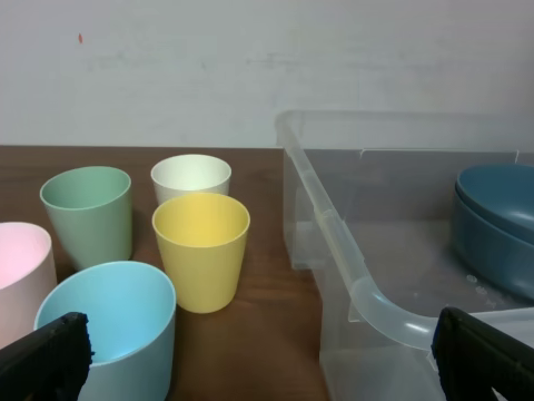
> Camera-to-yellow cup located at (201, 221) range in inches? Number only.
12.9
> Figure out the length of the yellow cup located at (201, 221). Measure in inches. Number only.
3.9
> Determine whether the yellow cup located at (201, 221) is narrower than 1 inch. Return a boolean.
False
